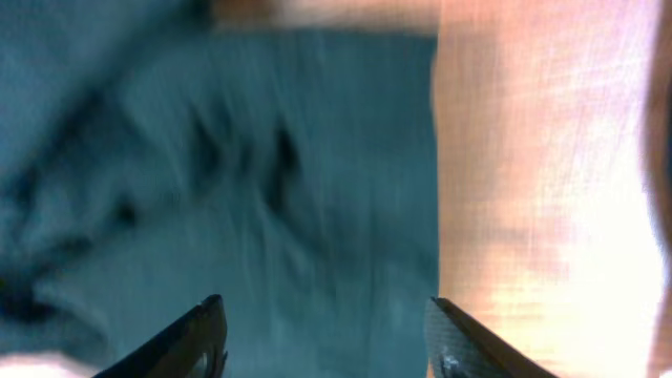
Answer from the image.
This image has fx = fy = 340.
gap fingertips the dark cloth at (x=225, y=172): 9.9 centimeters
